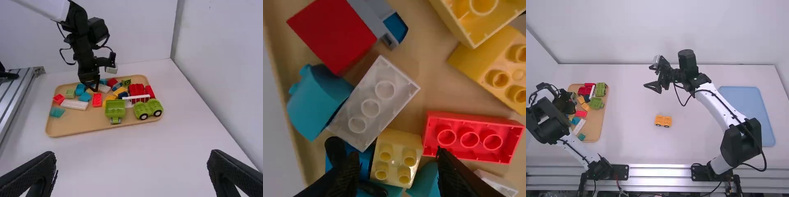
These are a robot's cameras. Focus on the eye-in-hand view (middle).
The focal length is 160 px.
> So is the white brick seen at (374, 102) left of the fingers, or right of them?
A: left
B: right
A
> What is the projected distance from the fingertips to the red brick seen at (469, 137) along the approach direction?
0.022 metres
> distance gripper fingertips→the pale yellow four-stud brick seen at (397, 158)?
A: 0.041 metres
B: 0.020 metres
B
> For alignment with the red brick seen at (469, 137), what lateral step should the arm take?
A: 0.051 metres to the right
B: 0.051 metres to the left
A
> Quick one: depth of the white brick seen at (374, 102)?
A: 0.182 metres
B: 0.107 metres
B
